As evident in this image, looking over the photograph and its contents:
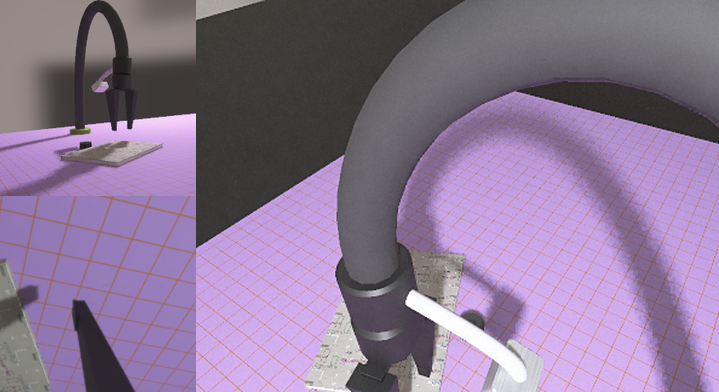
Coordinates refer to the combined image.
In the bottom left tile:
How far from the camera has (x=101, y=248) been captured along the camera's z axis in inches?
7.51

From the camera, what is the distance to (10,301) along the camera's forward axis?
7.67 inches

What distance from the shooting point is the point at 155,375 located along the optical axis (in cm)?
29.4

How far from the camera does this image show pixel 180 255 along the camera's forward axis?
20.7 centimetres

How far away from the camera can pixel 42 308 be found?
21.7cm

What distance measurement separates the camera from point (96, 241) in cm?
18.7
